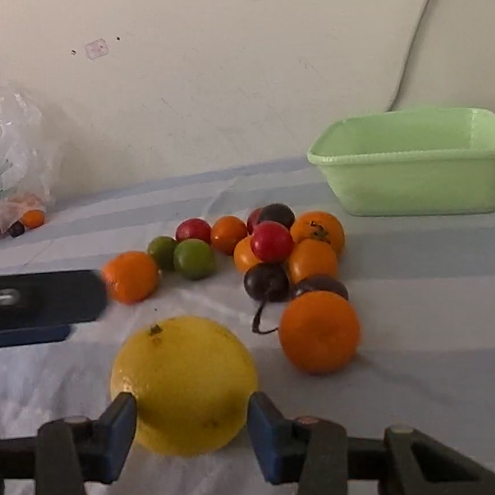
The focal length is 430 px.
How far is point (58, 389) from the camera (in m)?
0.256
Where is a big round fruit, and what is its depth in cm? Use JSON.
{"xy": [188, 371], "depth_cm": 14.9}
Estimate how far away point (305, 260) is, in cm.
24.2
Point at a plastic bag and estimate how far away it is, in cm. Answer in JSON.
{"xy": [4, 175], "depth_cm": 59.4}
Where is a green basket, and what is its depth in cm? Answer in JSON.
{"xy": [415, 162], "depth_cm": 25.4}
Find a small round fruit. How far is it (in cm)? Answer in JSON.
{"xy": [195, 260], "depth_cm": 30.0}
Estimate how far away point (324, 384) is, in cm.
19.3
